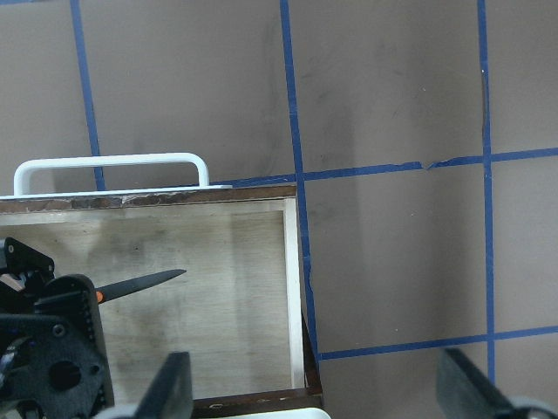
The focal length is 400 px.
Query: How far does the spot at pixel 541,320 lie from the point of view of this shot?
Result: 542 mm.
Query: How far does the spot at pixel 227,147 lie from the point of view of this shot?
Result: 497 mm.
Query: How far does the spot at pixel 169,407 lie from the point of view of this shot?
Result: 117 mm.
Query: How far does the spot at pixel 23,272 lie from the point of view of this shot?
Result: 284 mm.
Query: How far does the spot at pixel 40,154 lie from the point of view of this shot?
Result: 490 mm.
